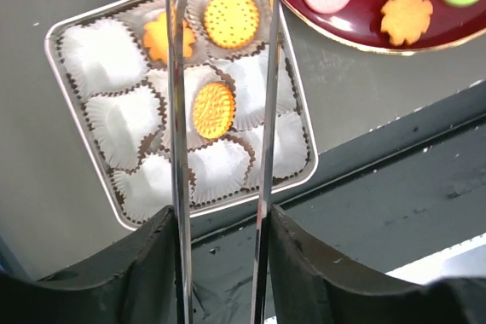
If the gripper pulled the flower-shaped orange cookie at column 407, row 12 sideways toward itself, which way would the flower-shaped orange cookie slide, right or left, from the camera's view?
left
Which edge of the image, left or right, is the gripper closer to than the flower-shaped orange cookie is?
left
